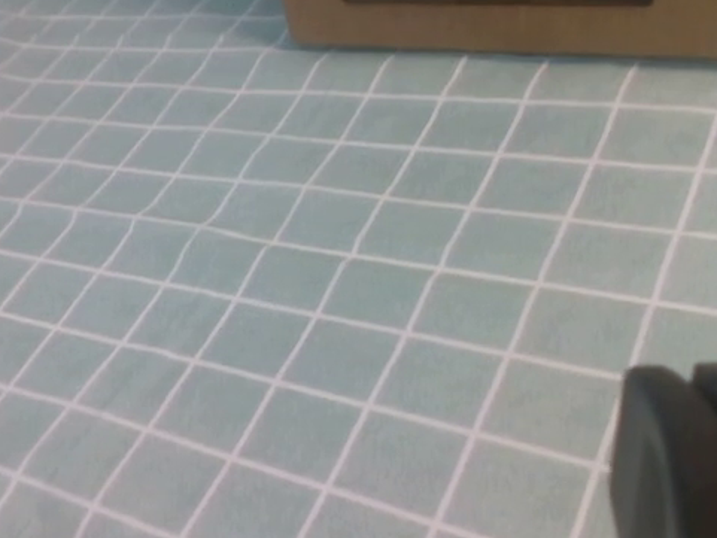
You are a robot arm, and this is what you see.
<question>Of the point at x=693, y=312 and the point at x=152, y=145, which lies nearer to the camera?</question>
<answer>the point at x=693, y=312</answer>
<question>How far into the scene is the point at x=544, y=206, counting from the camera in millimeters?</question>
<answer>426 millimeters</answer>
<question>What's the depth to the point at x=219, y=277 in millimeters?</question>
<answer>461 millimeters</answer>
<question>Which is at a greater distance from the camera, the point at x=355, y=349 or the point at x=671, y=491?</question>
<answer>the point at x=355, y=349</answer>
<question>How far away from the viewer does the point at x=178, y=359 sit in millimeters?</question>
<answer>431 millimeters</answer>
